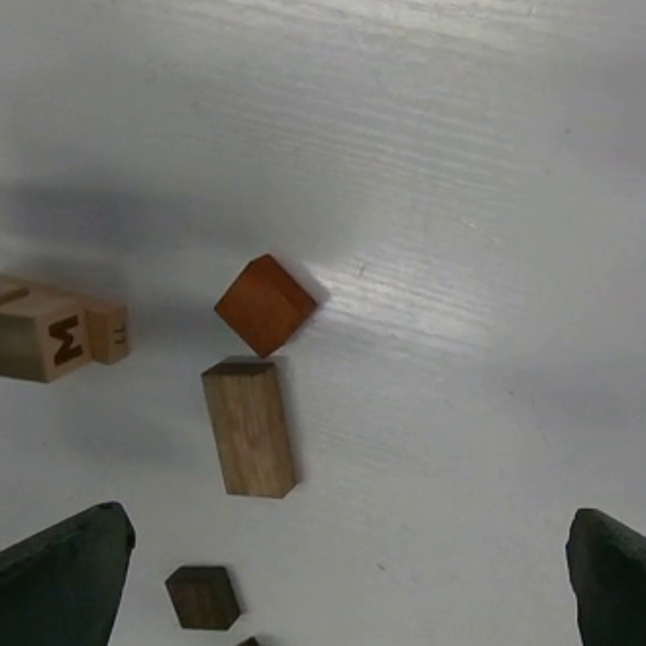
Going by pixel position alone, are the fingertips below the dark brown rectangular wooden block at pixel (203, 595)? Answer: no
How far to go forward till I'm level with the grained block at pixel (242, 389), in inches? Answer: 5.5
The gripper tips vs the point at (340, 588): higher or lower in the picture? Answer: higher
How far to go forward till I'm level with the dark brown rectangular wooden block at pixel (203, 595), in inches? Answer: 4.0
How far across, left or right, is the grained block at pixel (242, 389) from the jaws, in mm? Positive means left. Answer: 51
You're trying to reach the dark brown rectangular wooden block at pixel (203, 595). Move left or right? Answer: left
